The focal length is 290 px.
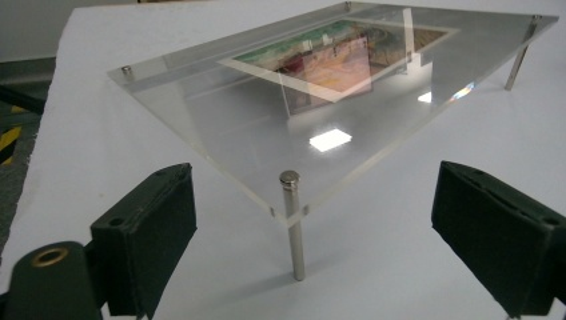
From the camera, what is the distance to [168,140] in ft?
0.71

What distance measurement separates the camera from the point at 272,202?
4.50 inches

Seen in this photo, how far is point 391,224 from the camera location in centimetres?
18.1

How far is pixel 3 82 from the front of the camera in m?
1.18

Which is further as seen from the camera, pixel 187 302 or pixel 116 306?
pixel 187 302

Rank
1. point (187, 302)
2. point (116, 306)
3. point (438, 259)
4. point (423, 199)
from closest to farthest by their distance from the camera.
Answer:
point (116, 306)
point (187, 302)
point (438, 259)
point (423, 199)

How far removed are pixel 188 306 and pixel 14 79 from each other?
1.58 metres

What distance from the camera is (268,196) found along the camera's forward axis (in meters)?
0.12

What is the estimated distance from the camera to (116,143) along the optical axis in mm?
212

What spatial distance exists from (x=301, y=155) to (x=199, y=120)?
2.91 inches

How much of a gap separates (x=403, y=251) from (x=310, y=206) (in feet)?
0.30

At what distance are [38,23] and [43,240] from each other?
1.31 m

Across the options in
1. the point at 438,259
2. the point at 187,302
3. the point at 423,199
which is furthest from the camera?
the point at 423,199

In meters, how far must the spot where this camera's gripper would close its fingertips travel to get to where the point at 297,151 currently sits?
0.03

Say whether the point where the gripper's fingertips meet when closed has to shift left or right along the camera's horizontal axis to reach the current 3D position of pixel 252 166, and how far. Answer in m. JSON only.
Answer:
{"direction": "left", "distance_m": 0.024}

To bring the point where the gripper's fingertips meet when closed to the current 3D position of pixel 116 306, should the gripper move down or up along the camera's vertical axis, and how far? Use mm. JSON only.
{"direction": "down", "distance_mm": 26}

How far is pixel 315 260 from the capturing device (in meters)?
0.16

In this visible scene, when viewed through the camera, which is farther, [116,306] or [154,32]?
[154,32]

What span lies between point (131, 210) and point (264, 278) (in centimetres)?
10.4

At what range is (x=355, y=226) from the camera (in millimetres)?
179

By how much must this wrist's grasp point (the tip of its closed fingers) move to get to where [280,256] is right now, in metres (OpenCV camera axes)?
(-0.011, 0.047, 0.049)

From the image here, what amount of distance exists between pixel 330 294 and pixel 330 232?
36mm

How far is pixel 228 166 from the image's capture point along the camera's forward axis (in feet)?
0.45

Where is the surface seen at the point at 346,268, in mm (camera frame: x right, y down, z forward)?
(35, 60, 160)

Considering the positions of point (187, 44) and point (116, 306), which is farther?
point (187, 44)

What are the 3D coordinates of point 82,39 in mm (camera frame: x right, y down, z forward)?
(-217, -131, 310)

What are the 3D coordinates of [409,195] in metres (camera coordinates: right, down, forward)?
(0.086, 0.024, 0.198)
